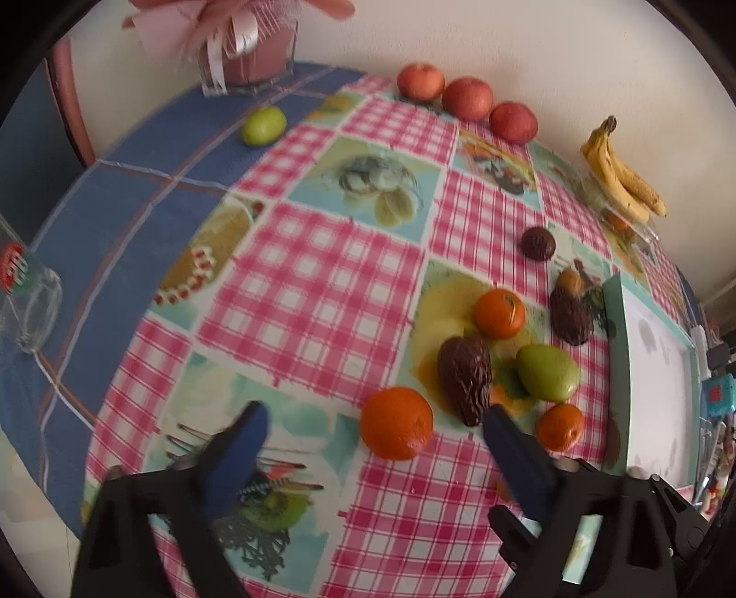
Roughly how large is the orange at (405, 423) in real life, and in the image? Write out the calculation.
True size ≈ 3.6 cm
Opposite edges: (359, 423), (433, 423)
Size in pixels = 433 - 359 = 74 px
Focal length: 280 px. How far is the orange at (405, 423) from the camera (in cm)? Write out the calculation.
Depth = focal length * true size / size in pixels = 280 * 3.6 / 74 = 13.6 cm
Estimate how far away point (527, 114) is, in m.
0.283
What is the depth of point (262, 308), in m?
0.166
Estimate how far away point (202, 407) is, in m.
0.136
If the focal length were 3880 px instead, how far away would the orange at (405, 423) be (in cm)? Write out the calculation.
Depth = focal length * true size / size in pixels = 3880 * 3.6 / 74 = 188.8 cm
